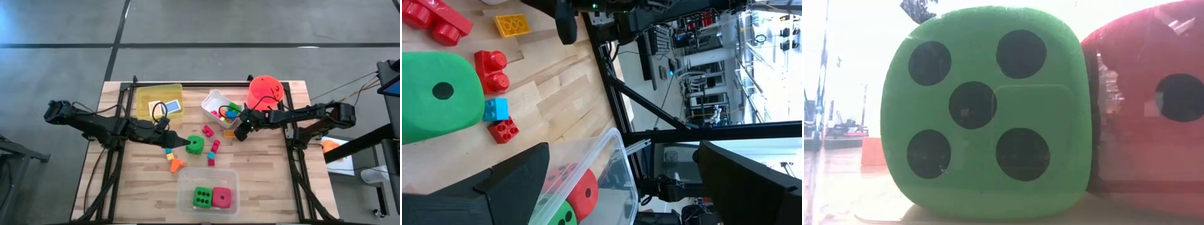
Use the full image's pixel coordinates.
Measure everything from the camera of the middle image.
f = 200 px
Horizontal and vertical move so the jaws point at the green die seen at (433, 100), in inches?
left: 6.5 inches, then up: 0.2 inches
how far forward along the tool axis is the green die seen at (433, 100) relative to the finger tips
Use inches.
3.1 inches
